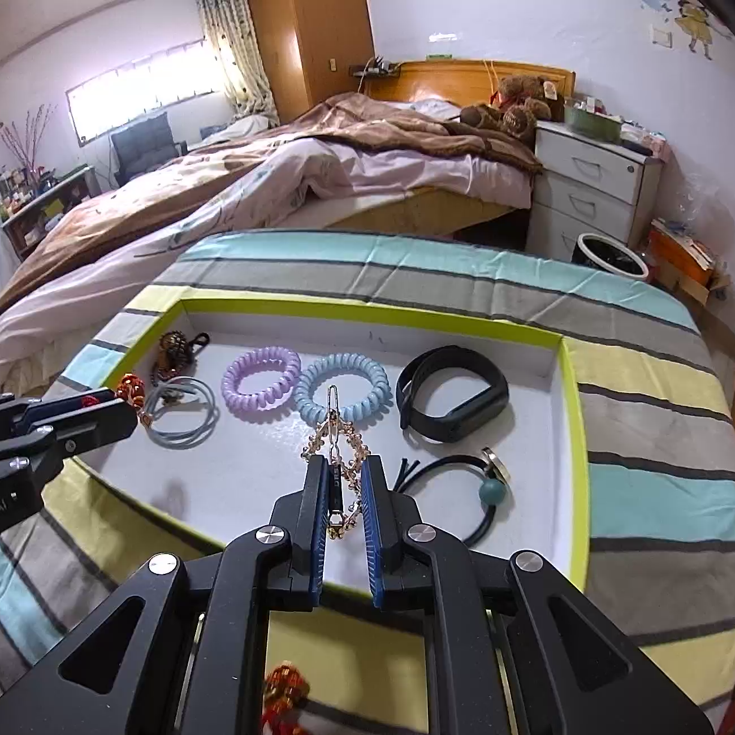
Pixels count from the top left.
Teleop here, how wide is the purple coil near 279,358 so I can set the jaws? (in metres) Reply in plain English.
A grasp on the purple coil near 279,358 requires a jaw opening of about 0.054m.
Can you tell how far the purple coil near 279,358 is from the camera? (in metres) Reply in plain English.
The purple coil near 279,358 has a depth from the camera of 0.222m.
